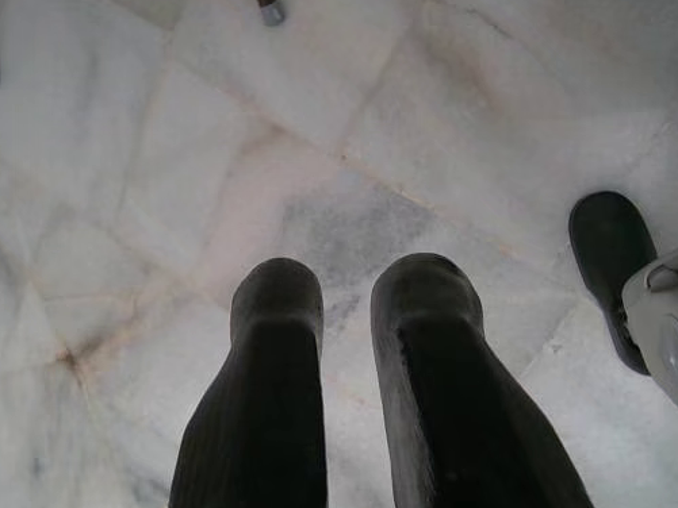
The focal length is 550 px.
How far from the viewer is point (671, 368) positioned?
0.316 m

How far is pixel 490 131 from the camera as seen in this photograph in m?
0.591

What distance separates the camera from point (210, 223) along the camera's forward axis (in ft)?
2.264

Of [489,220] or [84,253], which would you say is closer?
[489,220]

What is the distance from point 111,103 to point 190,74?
12.3 centimetres

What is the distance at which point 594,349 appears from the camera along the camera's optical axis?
0.591 meters

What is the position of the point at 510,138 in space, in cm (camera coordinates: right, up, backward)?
(17.8, 12.0, -58.7)

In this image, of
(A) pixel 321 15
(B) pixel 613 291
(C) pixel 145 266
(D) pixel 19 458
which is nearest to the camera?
(B) pixel 613 291

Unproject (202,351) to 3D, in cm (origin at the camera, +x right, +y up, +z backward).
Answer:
(-18.0, -12.9, -71.9)

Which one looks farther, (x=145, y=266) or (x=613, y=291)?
(x=145, y=266)

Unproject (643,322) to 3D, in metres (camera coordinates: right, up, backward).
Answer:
(0.200, -0.045, -0.375)

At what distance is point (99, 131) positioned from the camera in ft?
2.372

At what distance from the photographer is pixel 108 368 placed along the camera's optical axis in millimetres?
771

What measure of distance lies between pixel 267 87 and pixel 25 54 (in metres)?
0.379

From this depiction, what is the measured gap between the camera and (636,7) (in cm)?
55.4

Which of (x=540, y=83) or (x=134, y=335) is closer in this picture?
(x=540, y=83)

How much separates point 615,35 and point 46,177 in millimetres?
720

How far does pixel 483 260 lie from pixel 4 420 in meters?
0.780

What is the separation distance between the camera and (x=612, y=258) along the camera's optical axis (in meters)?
0.544

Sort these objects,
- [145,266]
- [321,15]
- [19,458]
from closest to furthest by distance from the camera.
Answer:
[321,15] < [145,266] < [19,458]

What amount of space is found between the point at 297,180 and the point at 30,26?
452mm

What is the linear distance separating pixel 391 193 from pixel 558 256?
186 millimetres

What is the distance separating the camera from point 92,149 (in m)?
0.731
